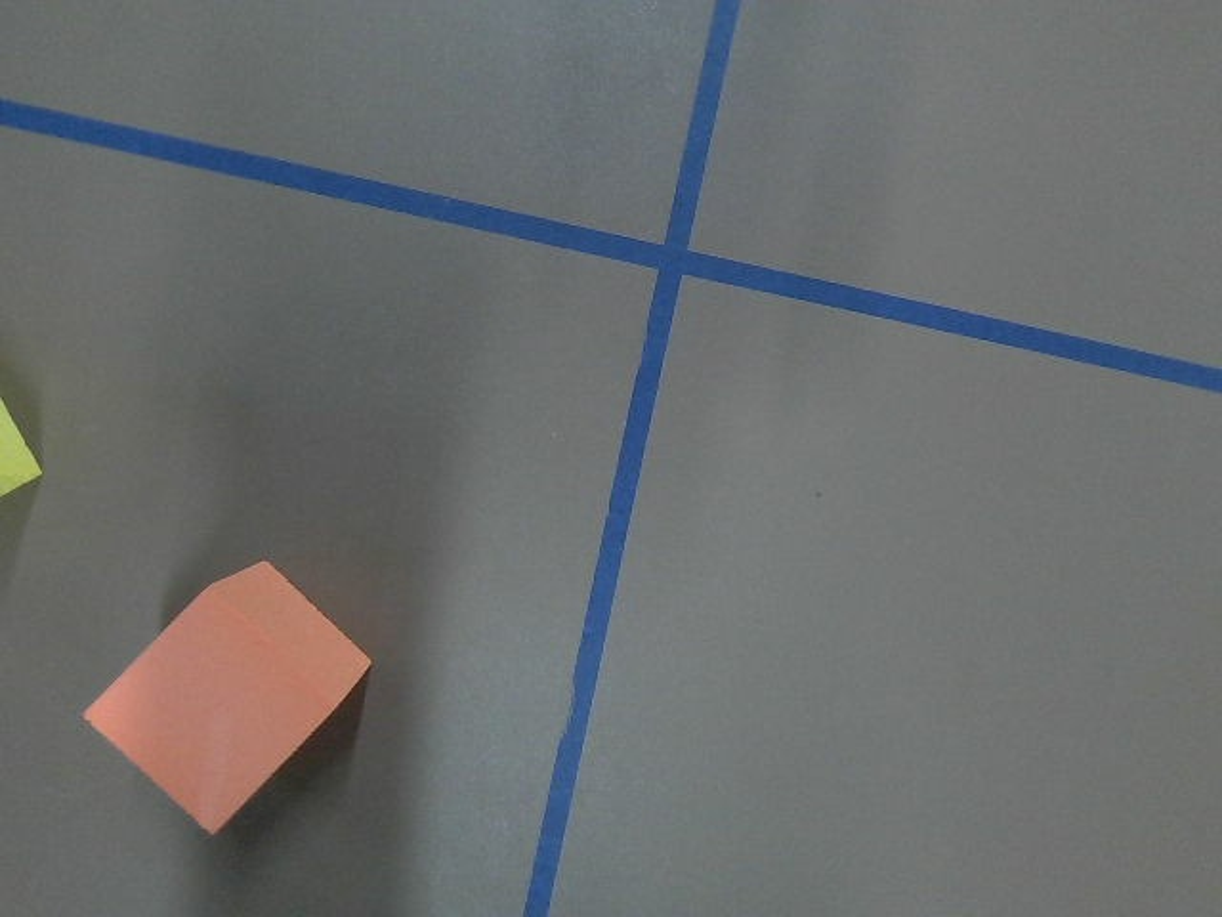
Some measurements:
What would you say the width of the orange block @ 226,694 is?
Maybe 5.6 cm.
